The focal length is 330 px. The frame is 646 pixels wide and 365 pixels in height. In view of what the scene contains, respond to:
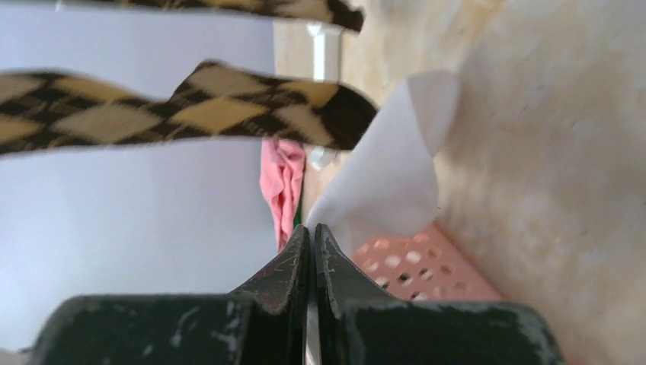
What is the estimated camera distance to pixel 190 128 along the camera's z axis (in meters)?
0.195

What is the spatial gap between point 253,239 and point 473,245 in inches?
29.01

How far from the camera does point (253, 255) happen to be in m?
0.901

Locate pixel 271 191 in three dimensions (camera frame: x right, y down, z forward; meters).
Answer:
(-0.097, 0.012, 0.622)

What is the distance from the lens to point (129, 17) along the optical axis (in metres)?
0.620

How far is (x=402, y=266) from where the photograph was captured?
209 mm

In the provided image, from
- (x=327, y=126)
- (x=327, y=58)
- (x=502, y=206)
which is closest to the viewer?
(x=502, y=206)

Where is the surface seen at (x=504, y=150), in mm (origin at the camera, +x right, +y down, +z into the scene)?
(100, -19, 180)

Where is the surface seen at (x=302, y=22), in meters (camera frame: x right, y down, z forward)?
(-0.032, -0.242, 0.489)

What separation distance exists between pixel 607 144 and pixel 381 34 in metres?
0.202

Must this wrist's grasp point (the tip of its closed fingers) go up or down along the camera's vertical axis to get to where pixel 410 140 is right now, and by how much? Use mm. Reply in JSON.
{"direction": "up", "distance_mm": 42}

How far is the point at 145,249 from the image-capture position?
0.791m

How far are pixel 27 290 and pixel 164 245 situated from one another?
297 mm

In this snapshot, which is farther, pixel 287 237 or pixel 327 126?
pixel 287 237

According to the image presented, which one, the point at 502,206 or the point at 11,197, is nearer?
the point at 502,206

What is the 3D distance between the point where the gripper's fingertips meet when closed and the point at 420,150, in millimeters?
66

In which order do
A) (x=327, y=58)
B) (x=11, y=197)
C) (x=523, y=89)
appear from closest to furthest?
(x=523, y=89) → (x=327, y=58) → (x=11, y=197)

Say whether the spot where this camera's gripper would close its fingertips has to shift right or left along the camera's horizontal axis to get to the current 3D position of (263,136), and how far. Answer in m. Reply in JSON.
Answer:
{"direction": "left", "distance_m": 0.032}

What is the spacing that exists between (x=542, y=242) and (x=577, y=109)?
0.066 metres

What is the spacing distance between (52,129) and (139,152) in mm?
588

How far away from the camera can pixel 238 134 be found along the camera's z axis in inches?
7.71

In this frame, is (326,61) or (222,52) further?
(222,52)

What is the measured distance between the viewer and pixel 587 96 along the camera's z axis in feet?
0.450

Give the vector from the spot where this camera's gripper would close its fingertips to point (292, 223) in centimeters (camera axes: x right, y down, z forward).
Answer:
(-5.3, 5.3, 47.1)

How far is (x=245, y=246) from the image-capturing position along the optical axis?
2.892 feet

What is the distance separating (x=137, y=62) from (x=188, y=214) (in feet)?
1.153

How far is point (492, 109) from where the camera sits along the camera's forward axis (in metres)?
0.184
